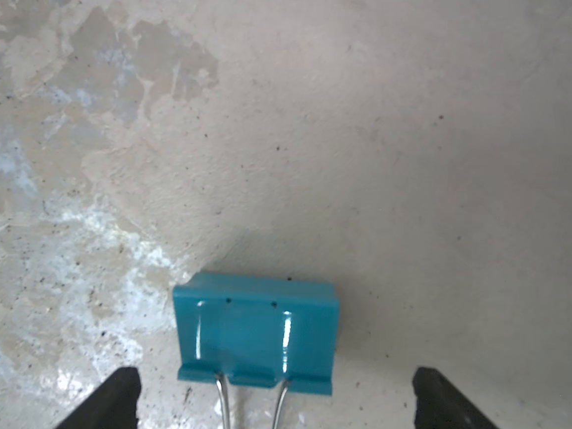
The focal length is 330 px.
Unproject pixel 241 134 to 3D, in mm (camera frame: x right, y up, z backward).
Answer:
(-17, 28, -125)

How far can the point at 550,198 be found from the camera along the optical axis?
0.392 ft

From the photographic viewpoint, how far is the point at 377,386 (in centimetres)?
12.4

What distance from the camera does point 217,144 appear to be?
4.95 inches

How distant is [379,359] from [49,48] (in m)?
0.170

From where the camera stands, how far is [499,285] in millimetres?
121

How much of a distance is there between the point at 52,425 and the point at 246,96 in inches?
5.55

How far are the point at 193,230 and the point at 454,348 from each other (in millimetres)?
102

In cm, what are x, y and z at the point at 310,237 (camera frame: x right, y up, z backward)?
(0.9, -0.8, -12.4)

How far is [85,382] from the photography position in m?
0.130

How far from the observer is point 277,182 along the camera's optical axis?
0.409ft

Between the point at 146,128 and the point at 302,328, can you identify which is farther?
the point at 146,128

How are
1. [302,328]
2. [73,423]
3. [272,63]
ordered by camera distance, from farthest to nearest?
1. [272,63]
2. [302,328]
3. [73,423]

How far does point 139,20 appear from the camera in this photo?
0.415 ft

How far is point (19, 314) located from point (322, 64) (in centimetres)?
14.9

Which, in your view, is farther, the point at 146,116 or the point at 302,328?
the point at 146,116

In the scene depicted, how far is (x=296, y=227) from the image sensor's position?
125mm

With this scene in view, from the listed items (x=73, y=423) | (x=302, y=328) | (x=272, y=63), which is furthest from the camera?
(x=272, y=63)

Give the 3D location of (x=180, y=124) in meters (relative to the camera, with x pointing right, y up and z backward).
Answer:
(-0.041, 0.032, -0.126)

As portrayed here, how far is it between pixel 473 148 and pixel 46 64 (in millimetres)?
167

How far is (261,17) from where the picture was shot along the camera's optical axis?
124mm

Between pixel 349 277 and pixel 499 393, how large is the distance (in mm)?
63

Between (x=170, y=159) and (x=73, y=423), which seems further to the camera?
(x=170, y=159)
